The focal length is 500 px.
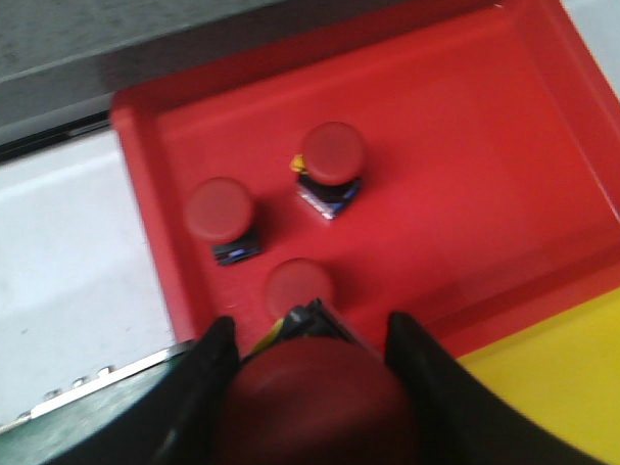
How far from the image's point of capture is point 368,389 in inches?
3.50

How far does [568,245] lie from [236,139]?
246 mm

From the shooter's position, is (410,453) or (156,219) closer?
(410,453)

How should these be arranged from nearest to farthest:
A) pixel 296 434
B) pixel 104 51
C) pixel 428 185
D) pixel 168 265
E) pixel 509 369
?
1. pixel 296 434
2. pixel 104 51
3. pixel 168 265
4. pixel 509 369
5. pixel 428 185

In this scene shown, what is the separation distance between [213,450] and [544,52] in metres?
0.39

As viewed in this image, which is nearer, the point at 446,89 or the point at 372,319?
the point at 372,319

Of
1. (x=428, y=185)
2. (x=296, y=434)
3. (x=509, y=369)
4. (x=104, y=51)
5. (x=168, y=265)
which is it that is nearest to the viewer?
(x=296, y=434)

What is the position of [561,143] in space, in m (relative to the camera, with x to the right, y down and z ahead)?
(0.185, -0.066, 0.372)

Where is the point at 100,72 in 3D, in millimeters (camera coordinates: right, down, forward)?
(-121, -93, 291)

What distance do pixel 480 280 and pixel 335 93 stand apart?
17.1cm

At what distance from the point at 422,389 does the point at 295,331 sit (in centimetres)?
4.2

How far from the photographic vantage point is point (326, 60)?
38.2cm

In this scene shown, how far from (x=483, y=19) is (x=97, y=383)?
0.37 meters

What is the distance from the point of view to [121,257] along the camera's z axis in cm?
34.5

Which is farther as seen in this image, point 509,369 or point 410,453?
point 509,369

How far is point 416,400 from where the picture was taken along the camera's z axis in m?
0.09

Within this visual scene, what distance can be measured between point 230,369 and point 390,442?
31 millimetres

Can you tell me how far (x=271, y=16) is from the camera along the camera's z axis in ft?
0.98

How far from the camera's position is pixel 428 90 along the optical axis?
380 millimetres

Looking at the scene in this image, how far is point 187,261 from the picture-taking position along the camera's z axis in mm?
326

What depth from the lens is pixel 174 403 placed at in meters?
0.08

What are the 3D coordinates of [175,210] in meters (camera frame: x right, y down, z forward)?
(-0.091, -0.015, 0.341)

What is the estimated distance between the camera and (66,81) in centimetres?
28.8
